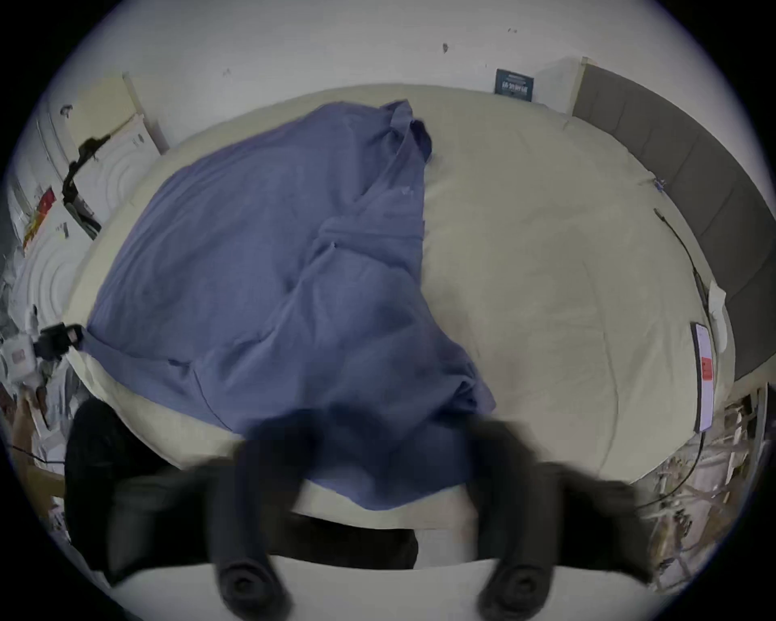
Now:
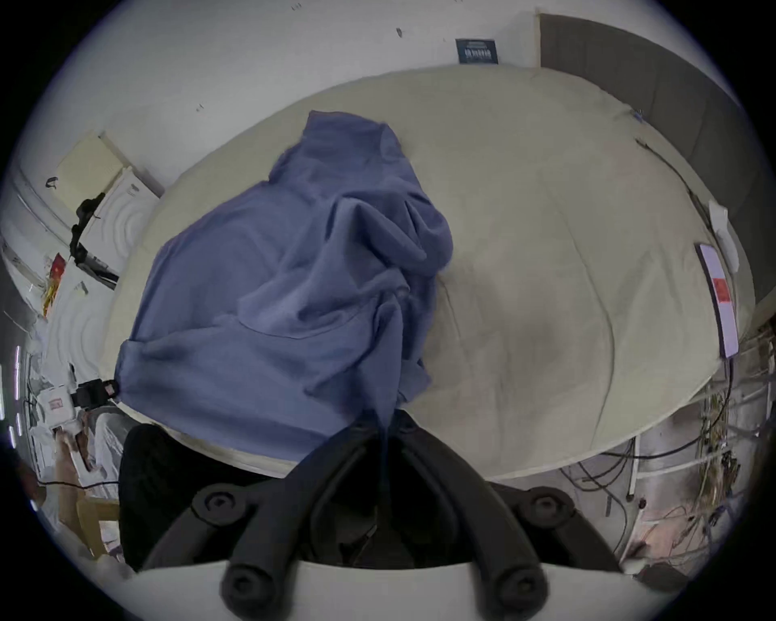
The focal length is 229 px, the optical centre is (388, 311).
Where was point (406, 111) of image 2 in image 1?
[444, 127]
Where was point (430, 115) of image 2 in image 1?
[470, 138]
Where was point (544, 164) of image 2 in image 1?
[578, 221]
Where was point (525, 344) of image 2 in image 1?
[545, 413]
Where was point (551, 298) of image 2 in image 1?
[574, 368]
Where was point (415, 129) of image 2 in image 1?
[454, 149]
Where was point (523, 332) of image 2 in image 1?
[545, 401]
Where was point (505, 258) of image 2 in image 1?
[539, 317]
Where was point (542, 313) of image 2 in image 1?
[564, 383]
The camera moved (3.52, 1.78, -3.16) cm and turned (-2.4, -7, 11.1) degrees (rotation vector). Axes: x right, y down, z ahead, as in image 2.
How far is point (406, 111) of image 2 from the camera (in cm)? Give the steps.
Match in image 1: (444, 127)
Lens distortion: too large to triangulate
Depth by eye ≈ 30.7 cm
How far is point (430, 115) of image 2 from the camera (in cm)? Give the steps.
Match in image 1: (470, 138)
Lens distortion: too large to triangulate
Depth by eye ≈ 28.4 cm
